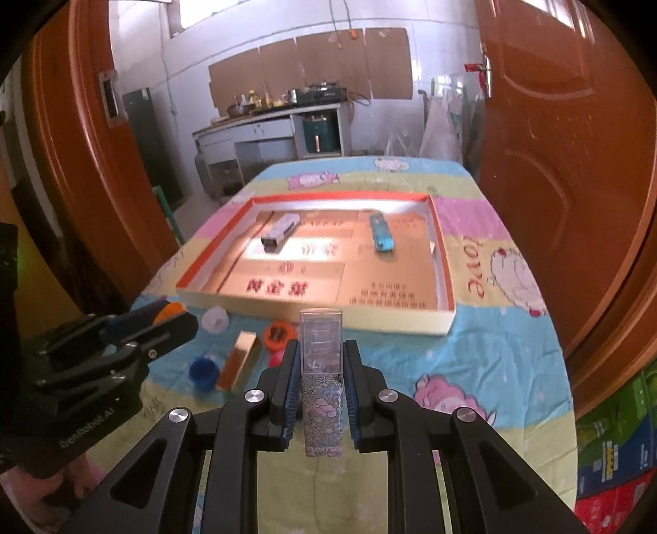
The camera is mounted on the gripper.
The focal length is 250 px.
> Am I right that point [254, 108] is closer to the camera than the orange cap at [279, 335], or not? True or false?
false
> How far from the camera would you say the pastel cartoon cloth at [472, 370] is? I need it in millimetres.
I'd estimate 179 millimetres.
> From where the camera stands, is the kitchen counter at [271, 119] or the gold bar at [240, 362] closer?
The gold bar, I think.
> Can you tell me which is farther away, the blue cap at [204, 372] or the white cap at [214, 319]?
Farther: the white cap
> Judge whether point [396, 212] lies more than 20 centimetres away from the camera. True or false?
true
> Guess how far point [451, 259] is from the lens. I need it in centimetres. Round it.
The camera is 28 centimetres from point [451, 259].
